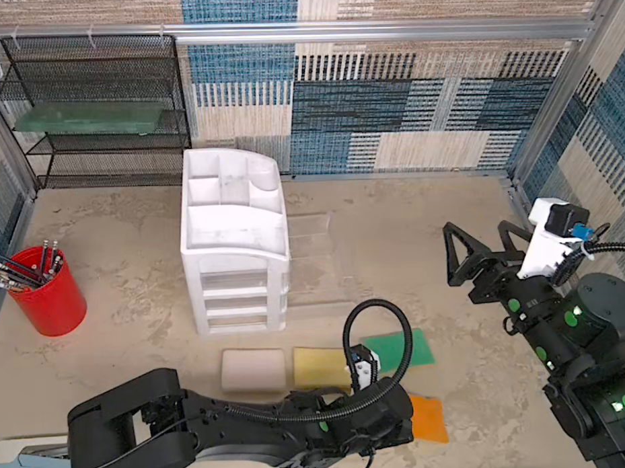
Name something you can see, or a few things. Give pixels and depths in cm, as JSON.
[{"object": "green board on shelf", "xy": [143, 120], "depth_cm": 95.1}]
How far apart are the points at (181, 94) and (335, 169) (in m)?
0.431
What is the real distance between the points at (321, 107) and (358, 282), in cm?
39.2
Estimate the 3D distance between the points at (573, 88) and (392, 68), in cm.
37.6
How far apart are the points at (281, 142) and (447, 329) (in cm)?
54.6
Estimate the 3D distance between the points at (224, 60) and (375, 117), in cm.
36.5
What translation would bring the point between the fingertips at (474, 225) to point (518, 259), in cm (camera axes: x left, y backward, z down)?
-1.0, 9.3, 3.9
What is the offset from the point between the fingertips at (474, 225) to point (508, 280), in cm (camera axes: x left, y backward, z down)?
-0.4, 8.2, 6.3
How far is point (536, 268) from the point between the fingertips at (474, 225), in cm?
10.4
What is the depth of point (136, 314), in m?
1.006
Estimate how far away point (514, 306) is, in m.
0.580
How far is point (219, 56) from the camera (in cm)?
102.5
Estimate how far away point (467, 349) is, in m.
0.950
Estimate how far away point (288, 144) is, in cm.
120.6
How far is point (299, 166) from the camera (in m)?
1.259
